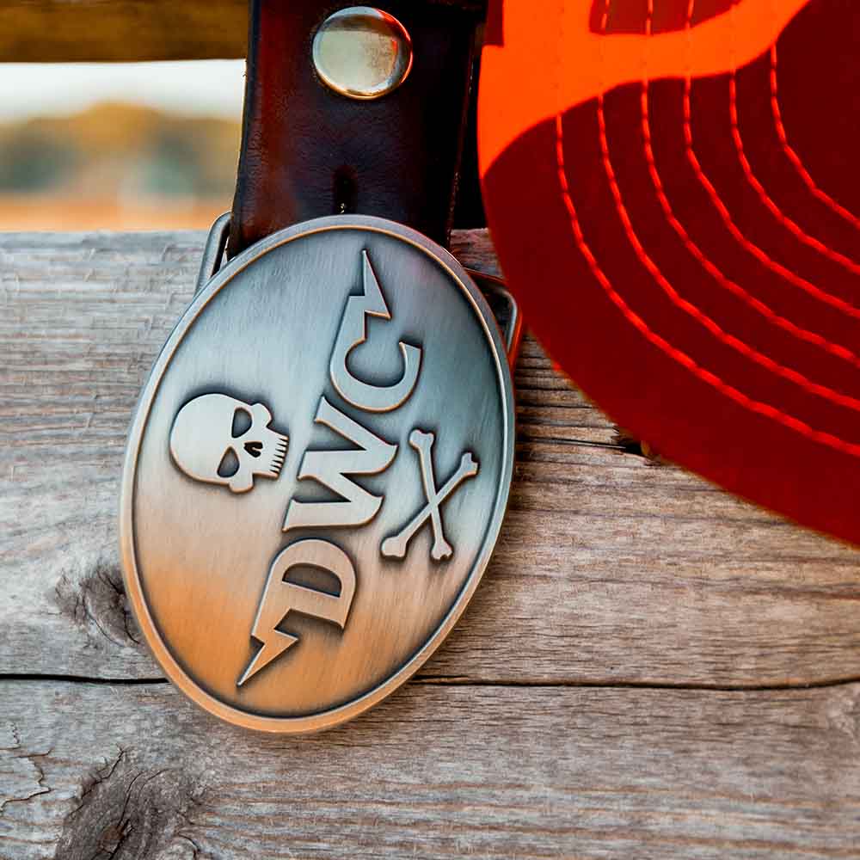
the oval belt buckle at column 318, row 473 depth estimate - 260 mm
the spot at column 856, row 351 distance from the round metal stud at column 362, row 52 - 108 mm
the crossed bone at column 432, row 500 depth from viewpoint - 261 mm
